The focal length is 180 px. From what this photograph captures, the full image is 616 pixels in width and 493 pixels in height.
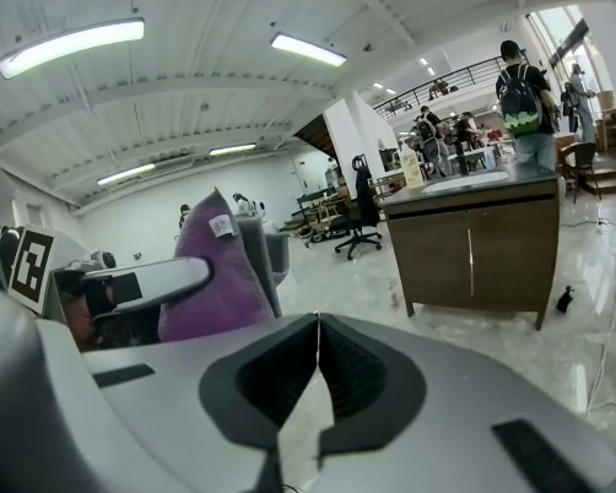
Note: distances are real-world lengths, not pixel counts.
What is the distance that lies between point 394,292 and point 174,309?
1.333 meters

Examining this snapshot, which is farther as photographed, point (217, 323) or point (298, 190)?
point (298, 190)

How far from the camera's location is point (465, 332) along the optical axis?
2.578ft

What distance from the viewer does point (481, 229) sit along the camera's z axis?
0.602m

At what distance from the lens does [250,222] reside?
0.567 ft

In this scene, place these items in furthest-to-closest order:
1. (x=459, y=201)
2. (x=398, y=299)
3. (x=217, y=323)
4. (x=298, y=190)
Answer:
1. (x=298, y=190)
2. (x=398, y=299)
3. (x=459, y=201)
4. (x=217, y=323)

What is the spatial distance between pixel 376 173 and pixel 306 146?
285.1 centimetres

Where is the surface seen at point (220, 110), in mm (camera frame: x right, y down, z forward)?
(-1638, -2400, 2668)

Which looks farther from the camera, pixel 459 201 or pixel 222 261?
pixel 459 201

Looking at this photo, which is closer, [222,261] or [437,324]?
[222,261]

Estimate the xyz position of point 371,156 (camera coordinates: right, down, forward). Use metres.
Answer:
(1.260, -1.784, 3.293)

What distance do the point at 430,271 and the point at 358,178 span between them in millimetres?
1482

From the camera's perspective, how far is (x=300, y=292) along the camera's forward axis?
6.400ft

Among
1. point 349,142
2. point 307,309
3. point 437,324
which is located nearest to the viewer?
point 437,324

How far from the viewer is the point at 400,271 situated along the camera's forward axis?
990 millimetres

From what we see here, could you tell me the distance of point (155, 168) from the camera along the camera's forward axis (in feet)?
11.155

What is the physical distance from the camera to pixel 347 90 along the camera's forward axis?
9.385ft

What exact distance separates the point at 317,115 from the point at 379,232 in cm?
321.0

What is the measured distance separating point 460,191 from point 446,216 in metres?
0.132

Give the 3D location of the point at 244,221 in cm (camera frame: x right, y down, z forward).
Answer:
(-6.1, -2.3, 17.3)

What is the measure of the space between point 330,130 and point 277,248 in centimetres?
457.2

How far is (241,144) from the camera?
3974 millimetres

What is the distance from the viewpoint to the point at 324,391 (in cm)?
89.3
